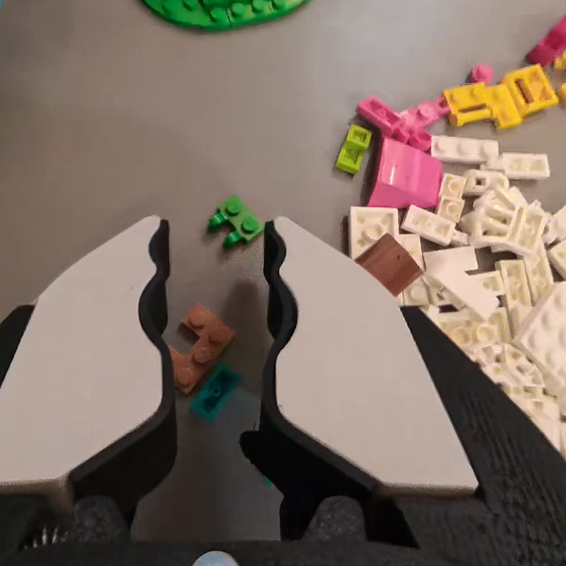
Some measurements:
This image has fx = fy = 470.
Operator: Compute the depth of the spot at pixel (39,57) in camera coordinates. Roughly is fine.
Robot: About 16 cm
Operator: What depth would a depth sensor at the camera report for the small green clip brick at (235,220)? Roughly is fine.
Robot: About 16 cm
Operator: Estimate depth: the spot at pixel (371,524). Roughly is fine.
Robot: About 7 cm
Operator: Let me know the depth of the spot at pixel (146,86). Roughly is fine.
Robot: About 16 cm
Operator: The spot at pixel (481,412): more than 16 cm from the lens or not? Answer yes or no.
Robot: No
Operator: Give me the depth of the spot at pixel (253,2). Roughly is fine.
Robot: About 17 cm
